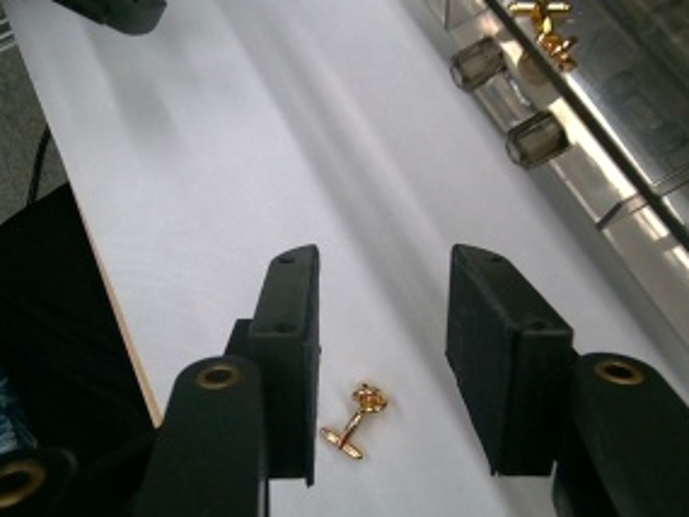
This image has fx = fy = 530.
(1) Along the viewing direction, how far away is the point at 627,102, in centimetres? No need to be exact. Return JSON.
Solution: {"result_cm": 19}
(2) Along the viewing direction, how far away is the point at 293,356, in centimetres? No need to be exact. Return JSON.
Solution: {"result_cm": 7}
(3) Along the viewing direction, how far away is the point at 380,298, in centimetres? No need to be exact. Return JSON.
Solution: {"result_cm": 20}
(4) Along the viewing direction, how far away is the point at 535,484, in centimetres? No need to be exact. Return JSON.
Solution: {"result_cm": 18}
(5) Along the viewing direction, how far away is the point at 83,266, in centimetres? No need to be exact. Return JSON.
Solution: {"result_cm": 32}
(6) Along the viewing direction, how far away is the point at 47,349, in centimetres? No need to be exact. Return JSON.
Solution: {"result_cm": 30}
